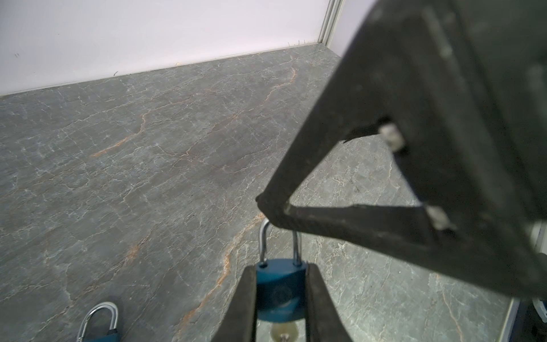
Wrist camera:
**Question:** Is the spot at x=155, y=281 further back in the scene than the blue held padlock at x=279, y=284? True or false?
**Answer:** True

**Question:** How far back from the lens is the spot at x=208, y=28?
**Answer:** Roughly 482mm.

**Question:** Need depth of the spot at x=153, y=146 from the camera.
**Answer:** I'd estimate 326mm.

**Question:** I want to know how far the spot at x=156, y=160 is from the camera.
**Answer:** Close to 311mm.

